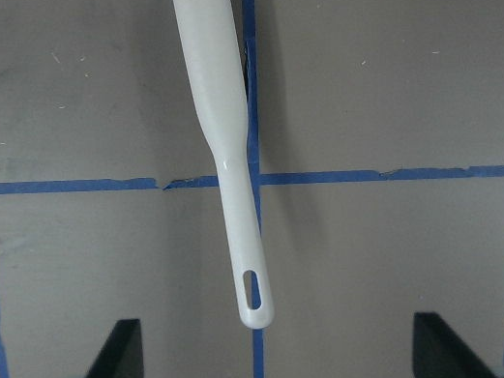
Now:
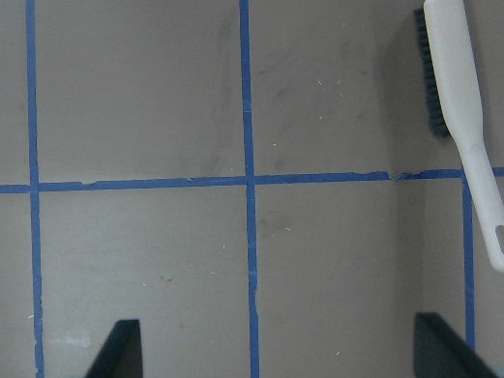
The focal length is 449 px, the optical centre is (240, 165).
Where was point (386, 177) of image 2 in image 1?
[152, 185]
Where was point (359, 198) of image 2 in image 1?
[118, 211]
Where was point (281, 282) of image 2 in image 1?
[29, 311]
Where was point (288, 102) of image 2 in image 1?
[16, 87]
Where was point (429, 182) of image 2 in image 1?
[206, 191]
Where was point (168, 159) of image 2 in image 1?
out of view
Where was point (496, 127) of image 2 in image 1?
[293, 121]
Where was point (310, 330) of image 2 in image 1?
[67, 363]
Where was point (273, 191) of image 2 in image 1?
[7, 203]
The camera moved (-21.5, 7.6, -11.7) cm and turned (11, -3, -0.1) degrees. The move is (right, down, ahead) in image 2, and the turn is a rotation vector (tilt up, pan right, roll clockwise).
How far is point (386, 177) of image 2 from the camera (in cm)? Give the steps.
In image 1: (152, 185)
Lens distortion: small
With the camera's turn undone = (152, 185) rotated by (-11, 3, 0.1) degrees = (174, 273)
Parallax in x = 174 - 386 = -212 px
Pixels from centre = 174 - 240 = -66 px
Depth = (focal length × move right - pixels from centre × move ahead) / parallax = (449 × (-21.5) - (-66) × (-11.7)) / (-212) = (-9653.5 - 772.2) / (-212) = -10425.7 / (-212) = 49.2 cm
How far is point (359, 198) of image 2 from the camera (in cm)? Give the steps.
In image 1: (118, 211)
Lens distortion: small
With the camera's turn undone = (118, 211) rotated by (-11, 3, 0.1) degrees = (139, 300)
Parallax in x = 139 - 359 = -220 px
Pixels from centre = 139 - 240 = -101 px
Depth = (focal length × move right - pixels from centre × move ahead) / parallax = (449 × (-21.5) - (-101) × (-11.7)) / (-220) = (-9653.5 - 1181.7) / (-220) = -10835.2 / (-220) = 49.3 cm
